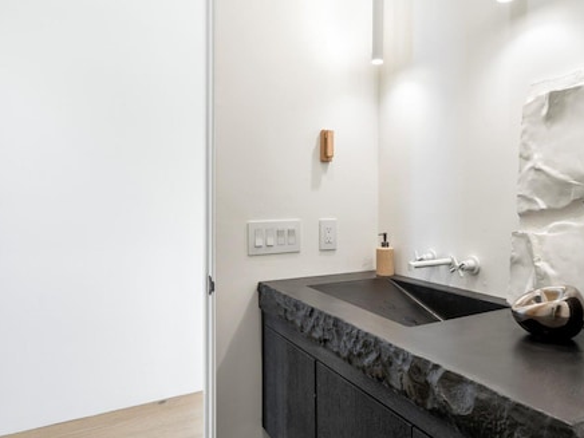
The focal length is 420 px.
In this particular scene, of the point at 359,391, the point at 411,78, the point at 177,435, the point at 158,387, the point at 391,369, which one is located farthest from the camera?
the point at 158,387

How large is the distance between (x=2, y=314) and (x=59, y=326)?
0.28 metres

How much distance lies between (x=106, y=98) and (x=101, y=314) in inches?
51.8

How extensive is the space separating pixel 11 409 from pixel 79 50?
6.72ft

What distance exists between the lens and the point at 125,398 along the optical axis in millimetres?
2818

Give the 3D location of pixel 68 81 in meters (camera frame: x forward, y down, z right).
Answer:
(2.62, -0.81, -1.29)

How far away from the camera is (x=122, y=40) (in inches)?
108

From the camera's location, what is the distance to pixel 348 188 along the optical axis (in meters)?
1.74

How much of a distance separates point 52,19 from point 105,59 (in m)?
0.32

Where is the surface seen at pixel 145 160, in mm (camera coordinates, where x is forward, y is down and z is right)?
(2879, -390, -939)

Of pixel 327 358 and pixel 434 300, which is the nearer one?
pixel 327 358

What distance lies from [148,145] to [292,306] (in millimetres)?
1962

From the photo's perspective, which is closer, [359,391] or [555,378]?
[555,378]

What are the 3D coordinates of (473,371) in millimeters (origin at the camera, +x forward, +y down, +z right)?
(692, 255, 305)

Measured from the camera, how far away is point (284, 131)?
1636mm

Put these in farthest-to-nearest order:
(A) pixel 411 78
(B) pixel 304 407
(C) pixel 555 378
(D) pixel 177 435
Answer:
(D) pixel 177 435, (A) pixel 411 78, (B) pixel 304 407, (C) pixel 555 378

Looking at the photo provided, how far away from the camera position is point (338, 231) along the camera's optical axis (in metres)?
1.72

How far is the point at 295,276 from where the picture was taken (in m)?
1.67

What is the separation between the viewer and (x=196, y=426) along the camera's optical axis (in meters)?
2.55

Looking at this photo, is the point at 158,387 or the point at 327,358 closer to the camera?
the point at 327,358

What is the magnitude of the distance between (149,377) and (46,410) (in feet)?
1.79

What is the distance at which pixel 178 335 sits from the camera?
301 cm

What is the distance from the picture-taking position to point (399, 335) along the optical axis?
0.90 m
